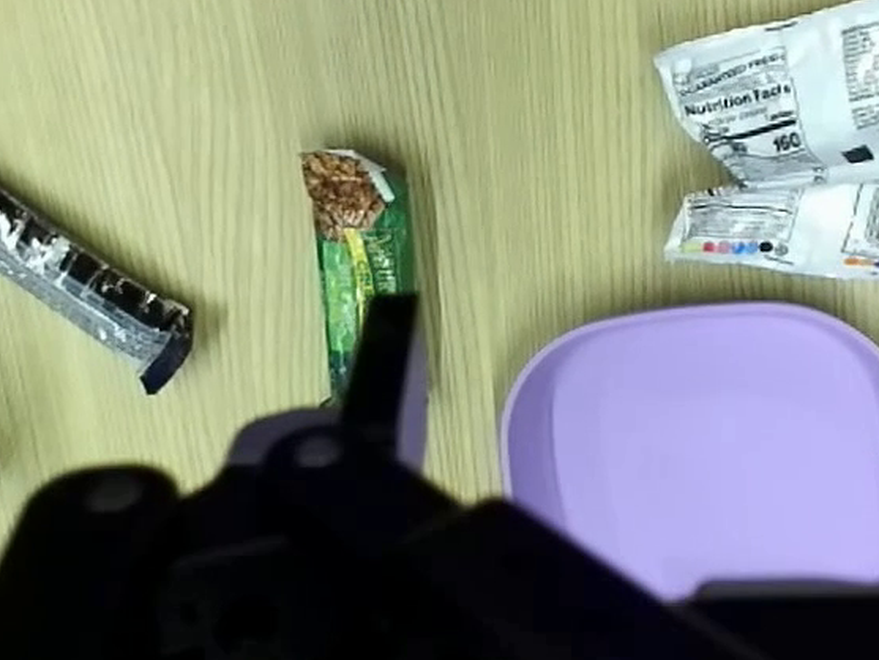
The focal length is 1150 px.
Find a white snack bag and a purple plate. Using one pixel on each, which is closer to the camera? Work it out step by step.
White snack bag: at (805, 93), depth ≈ 46.4 cm
Purple plate: at (707, 422), depth ≈ 53.0 cm
Compare the depths: 46.4 < 53.0
Closer to the camera: white snack bag
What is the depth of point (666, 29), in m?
0.494
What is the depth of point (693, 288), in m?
0.519
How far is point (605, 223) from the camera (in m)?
0.519
